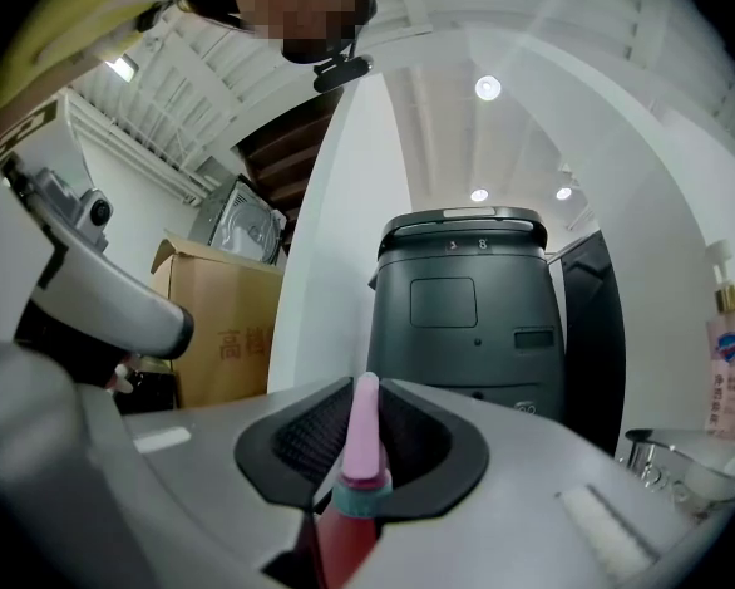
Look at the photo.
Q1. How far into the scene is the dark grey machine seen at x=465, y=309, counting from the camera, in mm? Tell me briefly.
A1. It's 406 millimetres away.

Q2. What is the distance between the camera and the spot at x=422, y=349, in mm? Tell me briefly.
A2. Depth: 414 millimetres.

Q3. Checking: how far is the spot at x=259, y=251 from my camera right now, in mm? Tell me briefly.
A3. The spot at x=259, y=251 sits about 1247 millimetres away.

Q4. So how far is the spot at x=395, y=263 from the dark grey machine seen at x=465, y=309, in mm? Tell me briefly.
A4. Somewhere around 220 millimetres.

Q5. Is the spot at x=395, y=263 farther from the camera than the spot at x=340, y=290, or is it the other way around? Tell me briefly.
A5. The spot at x=340, y=290, it's more distant.

